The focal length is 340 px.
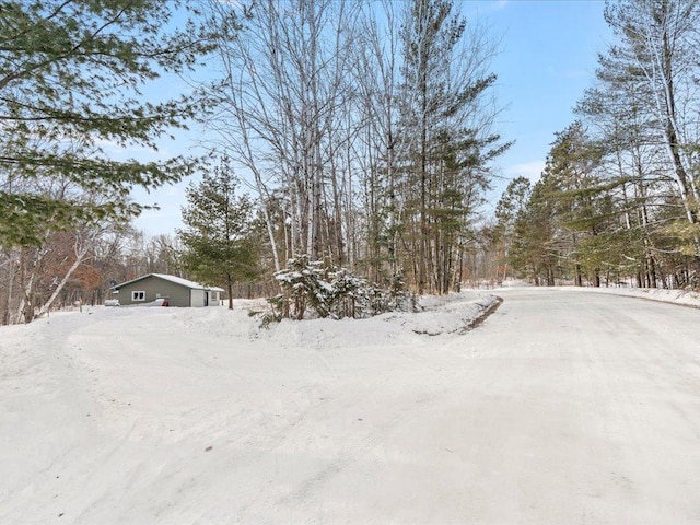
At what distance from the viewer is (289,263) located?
748 cm

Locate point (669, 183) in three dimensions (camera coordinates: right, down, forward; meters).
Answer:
(12.25, -3.04, 13.01)

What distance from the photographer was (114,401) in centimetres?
359

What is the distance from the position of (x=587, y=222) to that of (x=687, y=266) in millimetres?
5761

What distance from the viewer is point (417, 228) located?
12.9 m

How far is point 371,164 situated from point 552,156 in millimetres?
18760

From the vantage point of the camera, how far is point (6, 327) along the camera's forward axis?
941cm

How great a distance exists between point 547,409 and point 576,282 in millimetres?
28683

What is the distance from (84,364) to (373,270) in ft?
28.4

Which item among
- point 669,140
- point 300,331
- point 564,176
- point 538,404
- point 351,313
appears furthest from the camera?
point 564,176

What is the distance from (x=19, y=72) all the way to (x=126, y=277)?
53317 millimetres

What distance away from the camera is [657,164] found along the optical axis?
13.2m

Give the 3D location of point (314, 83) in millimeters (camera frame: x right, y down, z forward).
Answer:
(-894, -4499, 8547)

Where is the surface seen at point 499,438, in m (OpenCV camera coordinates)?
(1.14, 1.34, 2.59)

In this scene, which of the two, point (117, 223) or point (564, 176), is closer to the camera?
point (117, 223)

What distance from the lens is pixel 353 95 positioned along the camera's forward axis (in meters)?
9.78

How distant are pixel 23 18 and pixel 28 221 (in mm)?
1947

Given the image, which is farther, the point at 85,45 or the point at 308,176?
the point at 308,176

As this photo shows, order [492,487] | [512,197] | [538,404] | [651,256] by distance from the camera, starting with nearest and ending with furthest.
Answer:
[492,487], [538,404], [651,256], [512,197]

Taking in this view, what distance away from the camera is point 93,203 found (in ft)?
12.4

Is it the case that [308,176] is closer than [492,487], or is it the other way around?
[492,487]

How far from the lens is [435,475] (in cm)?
212

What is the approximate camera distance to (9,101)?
389cm
